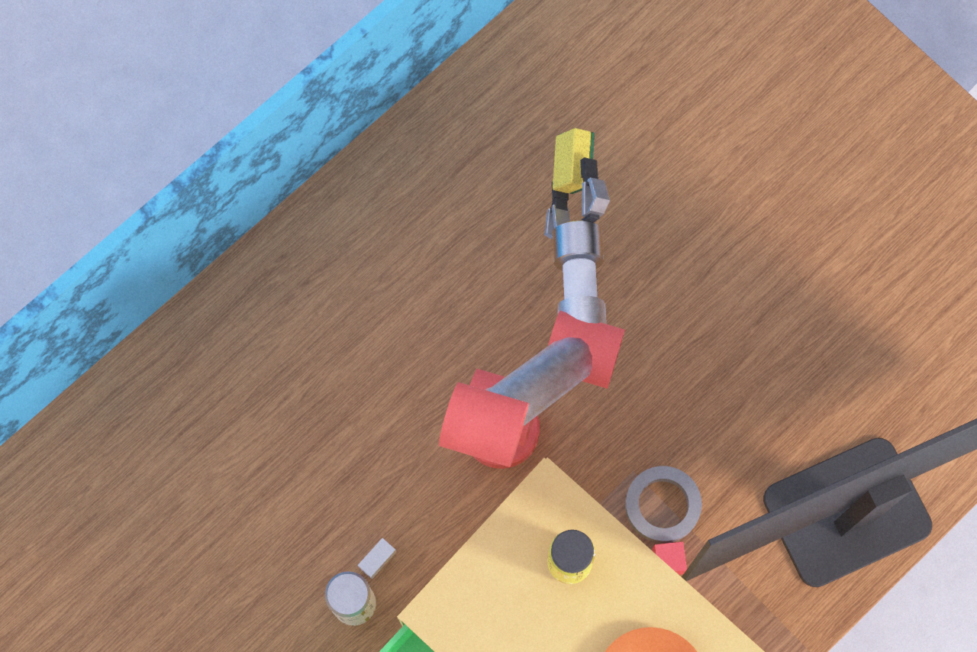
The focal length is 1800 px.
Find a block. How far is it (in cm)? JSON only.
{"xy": [377, 558], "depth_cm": 270.5}
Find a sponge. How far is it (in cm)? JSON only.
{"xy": [571, 159], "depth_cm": 267.9}
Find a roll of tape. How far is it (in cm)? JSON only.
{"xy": [678, 482], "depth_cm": 273.2}
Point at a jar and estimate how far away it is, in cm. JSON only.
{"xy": [571, 556], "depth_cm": 237.2}
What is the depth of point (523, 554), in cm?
248.7
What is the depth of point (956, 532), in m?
3.422
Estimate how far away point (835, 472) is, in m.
2.750
